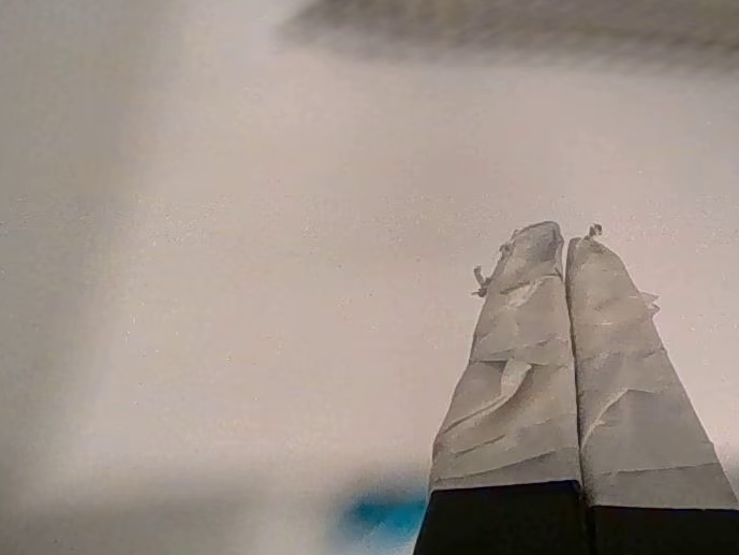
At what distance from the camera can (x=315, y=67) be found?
57.6 centimetres

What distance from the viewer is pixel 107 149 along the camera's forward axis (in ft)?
1.441

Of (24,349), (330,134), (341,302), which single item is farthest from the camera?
(330,134)

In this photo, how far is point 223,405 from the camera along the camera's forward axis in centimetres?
40.1

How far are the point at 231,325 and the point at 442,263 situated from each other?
13.4cm

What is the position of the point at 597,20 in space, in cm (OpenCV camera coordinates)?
(19.2, -21.7, 56.5)

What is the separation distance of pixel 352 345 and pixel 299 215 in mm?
109

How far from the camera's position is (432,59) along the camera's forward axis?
0.584m

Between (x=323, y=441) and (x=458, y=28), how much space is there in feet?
1.223

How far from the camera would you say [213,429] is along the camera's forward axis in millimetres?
393

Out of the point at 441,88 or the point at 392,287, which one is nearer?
the point at 392,287

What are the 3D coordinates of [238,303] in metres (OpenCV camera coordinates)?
(-0.076, 0.016, 0.441)

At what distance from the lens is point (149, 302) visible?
444 millimetres

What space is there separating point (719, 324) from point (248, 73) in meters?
0.398

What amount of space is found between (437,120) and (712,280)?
0.776 feet

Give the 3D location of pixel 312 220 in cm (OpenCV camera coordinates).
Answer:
(-3.6, -3.8, 47.9)

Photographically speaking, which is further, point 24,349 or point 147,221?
point 147,221

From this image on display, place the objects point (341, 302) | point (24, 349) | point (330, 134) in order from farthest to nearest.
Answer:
point (330, 134) > point (341, 302) > point (24, 349)

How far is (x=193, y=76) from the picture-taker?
1.847 ft

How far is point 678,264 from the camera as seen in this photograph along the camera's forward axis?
0.444m

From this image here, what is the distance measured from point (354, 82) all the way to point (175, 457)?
31.8cm

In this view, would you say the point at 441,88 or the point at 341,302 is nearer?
the point at 341,302

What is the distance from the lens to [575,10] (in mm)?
560
